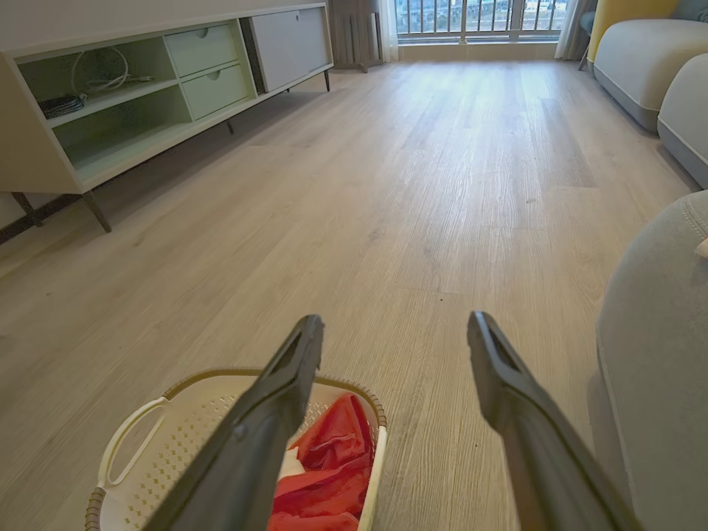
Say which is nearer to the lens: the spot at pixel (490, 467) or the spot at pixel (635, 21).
The spot at pixel (490, 467)
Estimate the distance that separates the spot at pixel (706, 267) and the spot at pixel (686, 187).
109.0cm
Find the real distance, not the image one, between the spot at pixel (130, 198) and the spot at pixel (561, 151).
171.6cm
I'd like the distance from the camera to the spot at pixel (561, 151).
140.9cm
